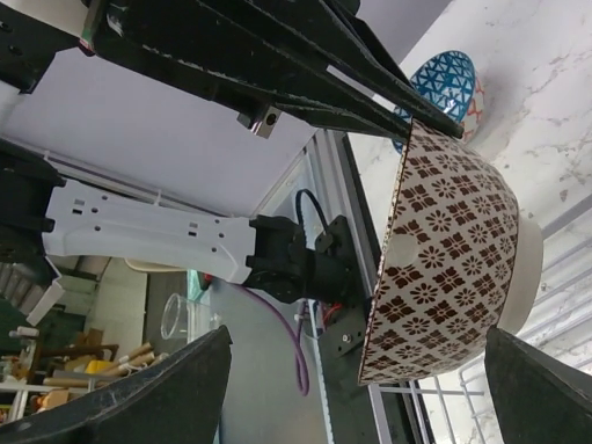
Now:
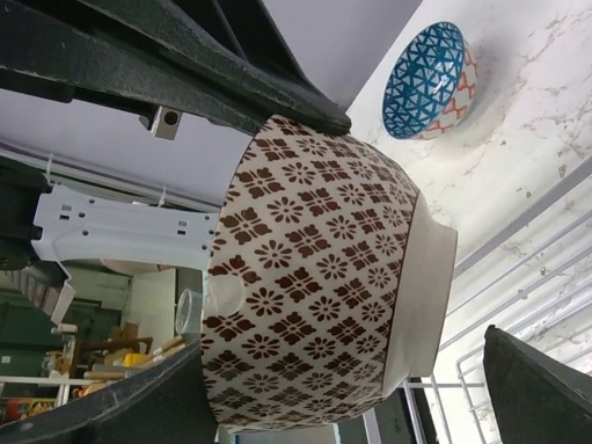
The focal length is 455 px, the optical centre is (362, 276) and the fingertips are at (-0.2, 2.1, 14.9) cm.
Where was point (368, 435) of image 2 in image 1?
[381, 436]
